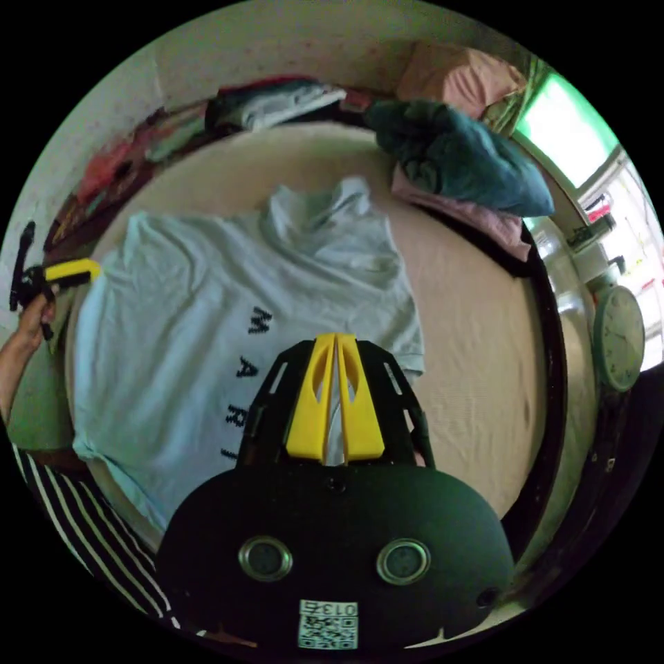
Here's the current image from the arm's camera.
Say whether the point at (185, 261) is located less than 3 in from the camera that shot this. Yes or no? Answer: no
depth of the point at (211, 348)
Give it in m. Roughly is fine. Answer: ~0.18 m
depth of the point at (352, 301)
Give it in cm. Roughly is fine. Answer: ~20 cm
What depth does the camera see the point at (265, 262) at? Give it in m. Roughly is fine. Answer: ~0.19 m
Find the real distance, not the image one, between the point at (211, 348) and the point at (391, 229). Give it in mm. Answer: ~271 mm
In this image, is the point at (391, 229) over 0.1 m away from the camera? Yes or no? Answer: yes
